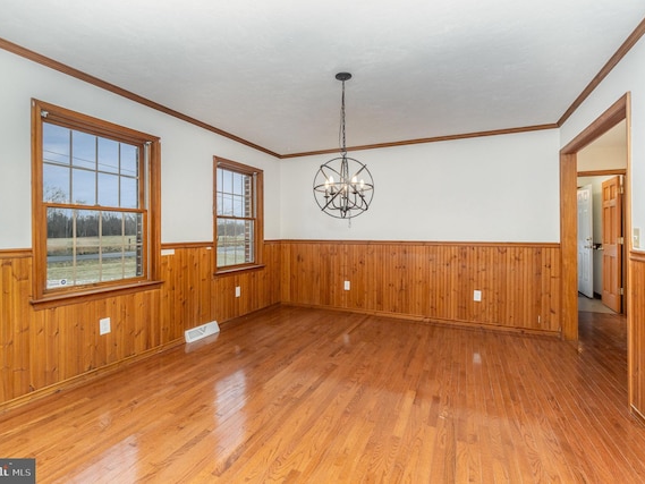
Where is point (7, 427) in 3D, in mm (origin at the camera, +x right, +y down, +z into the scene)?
(-1986, 1171, 2124)

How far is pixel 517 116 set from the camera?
12.3 feet

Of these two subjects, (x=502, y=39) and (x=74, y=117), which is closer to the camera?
(x=502, y=39)

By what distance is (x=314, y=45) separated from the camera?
2357 mm

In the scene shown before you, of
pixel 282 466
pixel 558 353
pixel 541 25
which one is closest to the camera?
pixel 282 466

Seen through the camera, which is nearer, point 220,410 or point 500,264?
point 220,410

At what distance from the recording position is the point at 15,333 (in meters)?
2.37

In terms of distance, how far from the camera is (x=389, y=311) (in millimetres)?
4883

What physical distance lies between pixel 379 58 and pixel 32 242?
2892 mm

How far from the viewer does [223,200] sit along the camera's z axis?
15.0 feet

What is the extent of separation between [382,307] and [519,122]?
2902 millimetres

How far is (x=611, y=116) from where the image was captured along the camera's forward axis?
2630 millimetres

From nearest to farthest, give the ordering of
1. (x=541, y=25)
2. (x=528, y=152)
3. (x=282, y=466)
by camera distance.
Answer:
(x=282, y=466) < (x=541, y=25) < (x=528, y=152)

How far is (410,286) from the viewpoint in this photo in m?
4.74

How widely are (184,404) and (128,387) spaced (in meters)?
0.61

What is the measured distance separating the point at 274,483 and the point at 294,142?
4.12 m

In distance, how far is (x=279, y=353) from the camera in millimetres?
3432

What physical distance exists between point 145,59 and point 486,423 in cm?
350

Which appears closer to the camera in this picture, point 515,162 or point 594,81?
point 594,81

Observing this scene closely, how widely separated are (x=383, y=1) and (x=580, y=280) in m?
6.64

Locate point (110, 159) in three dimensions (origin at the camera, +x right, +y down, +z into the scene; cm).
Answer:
(-196, -77, 312)

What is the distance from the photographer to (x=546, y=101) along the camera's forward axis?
3347 mm

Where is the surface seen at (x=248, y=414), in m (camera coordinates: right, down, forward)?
(-0.50, 1.16, 2.29)
